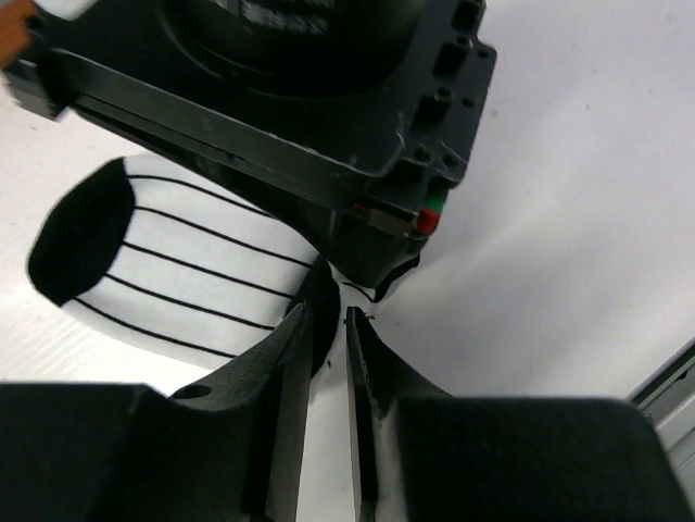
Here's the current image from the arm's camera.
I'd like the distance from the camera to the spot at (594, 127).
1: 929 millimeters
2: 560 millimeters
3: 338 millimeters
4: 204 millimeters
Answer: 4: 204 millimeters
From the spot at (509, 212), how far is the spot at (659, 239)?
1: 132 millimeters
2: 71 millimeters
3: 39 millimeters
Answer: 2: 71 millimeters
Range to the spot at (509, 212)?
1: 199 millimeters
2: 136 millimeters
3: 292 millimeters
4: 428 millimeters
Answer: 1: 199 millimeters
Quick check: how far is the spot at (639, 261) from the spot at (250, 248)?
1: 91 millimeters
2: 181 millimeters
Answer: 2: 181 millimeters
